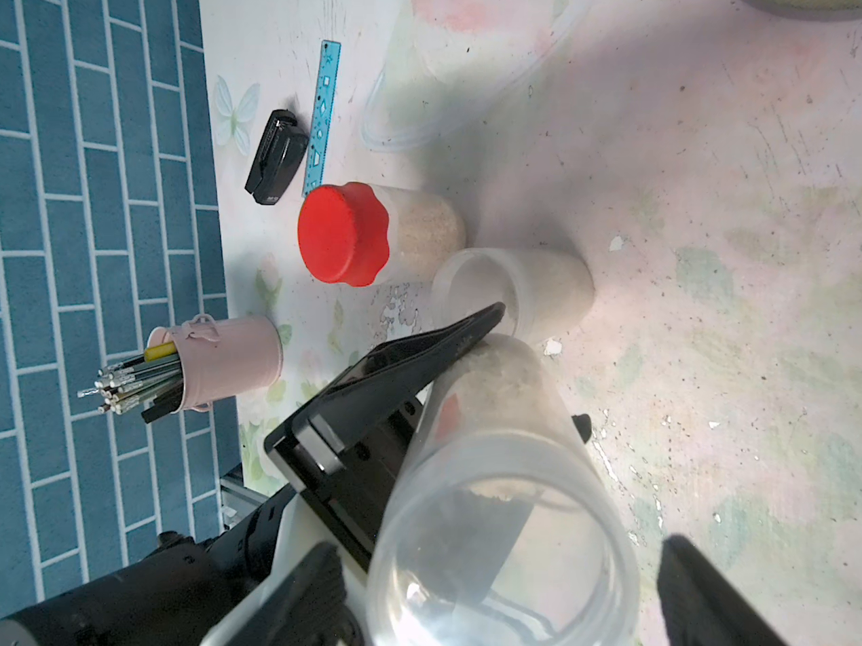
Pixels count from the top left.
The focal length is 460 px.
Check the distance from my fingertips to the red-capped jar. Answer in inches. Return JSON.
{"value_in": 10.2}
